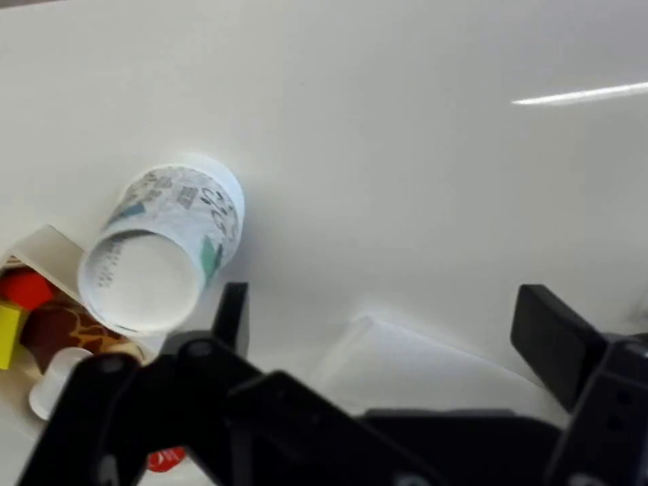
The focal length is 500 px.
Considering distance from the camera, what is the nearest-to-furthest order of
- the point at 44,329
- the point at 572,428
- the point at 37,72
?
the point at 572,428 → the point at 37,72 → the point at 44,329

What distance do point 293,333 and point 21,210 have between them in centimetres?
25.4

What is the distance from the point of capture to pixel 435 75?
39.7 cm

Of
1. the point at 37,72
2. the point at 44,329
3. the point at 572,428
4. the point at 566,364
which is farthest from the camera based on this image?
the point at 44,329

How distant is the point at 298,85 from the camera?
1.270 feet

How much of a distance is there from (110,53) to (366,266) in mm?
268

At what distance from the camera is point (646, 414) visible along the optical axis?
92 millimetres

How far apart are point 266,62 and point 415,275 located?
0.218 meters

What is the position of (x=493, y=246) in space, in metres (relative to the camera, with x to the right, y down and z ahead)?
(0.146, 0.003, 0.442)

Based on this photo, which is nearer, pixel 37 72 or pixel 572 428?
pixel 572 428

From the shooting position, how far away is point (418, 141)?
41.0 cm

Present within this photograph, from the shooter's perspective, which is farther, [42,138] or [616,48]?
[616,48]

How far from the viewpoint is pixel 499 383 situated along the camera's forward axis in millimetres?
480

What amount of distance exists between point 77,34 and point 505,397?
1.594 feet

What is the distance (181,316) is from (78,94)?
0.728ft

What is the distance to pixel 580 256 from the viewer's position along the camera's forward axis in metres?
0.454

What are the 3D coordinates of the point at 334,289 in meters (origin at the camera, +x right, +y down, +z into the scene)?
(0.009, 0.041, 0.438)

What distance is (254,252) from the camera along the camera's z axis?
421 mm

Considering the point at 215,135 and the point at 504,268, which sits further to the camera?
the point at 504,268

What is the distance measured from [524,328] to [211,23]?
0.319 m

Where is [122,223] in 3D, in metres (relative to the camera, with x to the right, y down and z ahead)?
(-0.104, -0.010, 0.249)

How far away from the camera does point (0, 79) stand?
36.2cm

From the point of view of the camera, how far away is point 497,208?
1.422 feet
